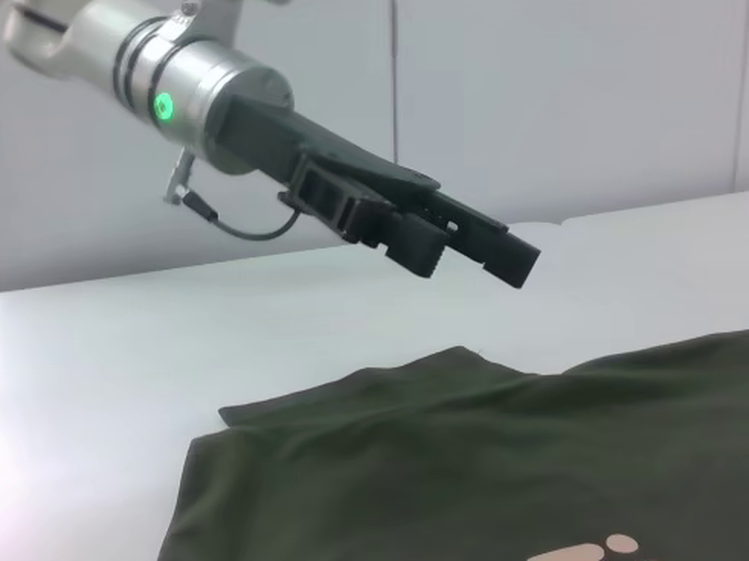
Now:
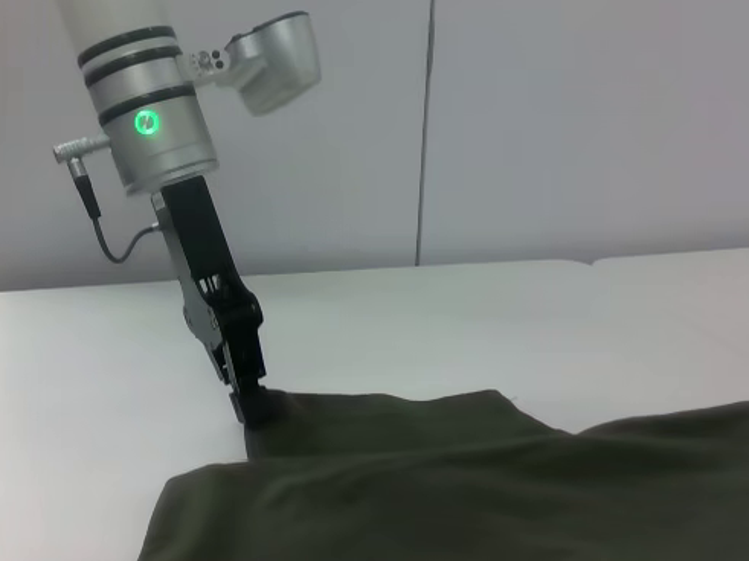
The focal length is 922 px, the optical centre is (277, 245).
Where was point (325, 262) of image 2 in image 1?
[311, 241]
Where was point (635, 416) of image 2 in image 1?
[611, 355]
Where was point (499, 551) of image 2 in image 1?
[500, 476]
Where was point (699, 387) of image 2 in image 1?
[667, 325]
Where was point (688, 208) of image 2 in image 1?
[646, 164]
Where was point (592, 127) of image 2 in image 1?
[552, 95]
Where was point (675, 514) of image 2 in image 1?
[653, 434]
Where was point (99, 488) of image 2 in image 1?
[130, 456]
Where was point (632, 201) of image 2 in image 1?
[594, 162]
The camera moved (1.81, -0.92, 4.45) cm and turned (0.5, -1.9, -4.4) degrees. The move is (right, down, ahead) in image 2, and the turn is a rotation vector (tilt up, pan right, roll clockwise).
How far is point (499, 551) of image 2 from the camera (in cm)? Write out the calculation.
Same point in image 1: (500, 476)
Lens distortion: small
Corrected for the turn = (500, 476) rotated by (-0.5, 1.9, 4.4) degrees = (514, 504)
Disparity in y = 504 - 551 = -47 px
Pixels from centre = 504 - 245 = 259 px
Depth = (focal length * move down - pixels from centre * move ahead) / disparity = (922 * (-0.92) - 259 * 4.45) / (-47) = (-848.24 - 1152.55) / (-47) = -2000.79 / (-47) = 42.6 cm
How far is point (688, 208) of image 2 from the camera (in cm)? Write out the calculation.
Same point in image 1: (646, 164)
Lens distortion: small
Corrected for the turn = (646, 164) rotated by (-0.5, 1.9, 4.4) degrees = (687, 201)
Disparity in y = 201 - 208 = -7 px, too small to triangulate
Estimated depth ≈ 92.8 cm
